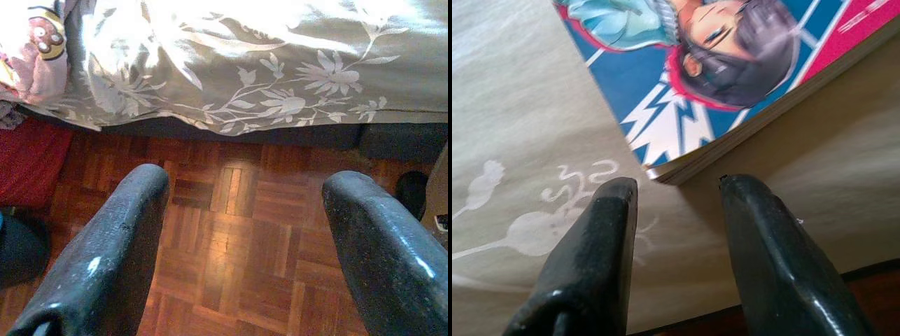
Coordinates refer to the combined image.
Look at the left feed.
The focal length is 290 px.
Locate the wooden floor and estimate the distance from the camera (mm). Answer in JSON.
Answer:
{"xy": [231, 244], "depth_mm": 761}

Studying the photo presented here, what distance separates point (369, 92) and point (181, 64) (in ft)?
0.85

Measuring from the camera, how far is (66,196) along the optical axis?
3.292 feet

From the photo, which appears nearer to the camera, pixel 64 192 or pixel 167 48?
pixel 167 48

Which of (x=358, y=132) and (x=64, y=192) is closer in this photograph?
(x=358, y=132)

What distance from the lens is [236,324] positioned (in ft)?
2.36

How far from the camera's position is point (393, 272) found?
6.0 cm

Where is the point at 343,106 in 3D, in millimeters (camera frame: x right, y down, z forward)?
(181, -92, 419)

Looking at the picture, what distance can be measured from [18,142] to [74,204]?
10.39 inches

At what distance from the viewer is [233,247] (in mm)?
757

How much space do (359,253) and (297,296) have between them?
682 millimetres

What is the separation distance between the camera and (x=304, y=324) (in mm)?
660

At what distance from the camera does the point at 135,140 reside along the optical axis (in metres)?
0.93

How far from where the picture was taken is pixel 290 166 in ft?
2.41

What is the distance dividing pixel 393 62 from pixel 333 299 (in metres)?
0.55

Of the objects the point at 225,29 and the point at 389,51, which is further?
the point at 225,29

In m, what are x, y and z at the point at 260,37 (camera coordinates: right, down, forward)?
(0.045, -0.159, 0.342)

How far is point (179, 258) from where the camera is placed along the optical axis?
2.658ft
